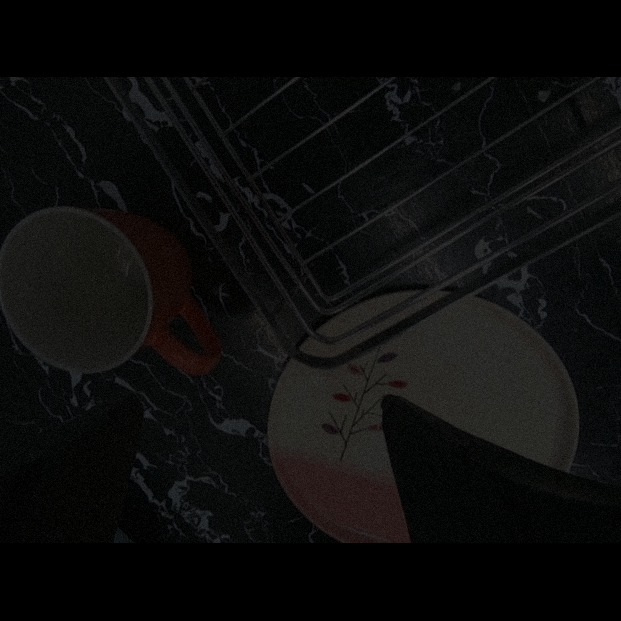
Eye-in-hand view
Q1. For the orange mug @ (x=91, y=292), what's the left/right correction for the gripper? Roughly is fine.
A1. 11 cm to the left, roughly.

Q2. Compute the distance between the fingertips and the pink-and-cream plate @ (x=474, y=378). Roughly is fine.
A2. The gap is 20 cm.

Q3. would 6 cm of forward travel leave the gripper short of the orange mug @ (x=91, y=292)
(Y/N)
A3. Y

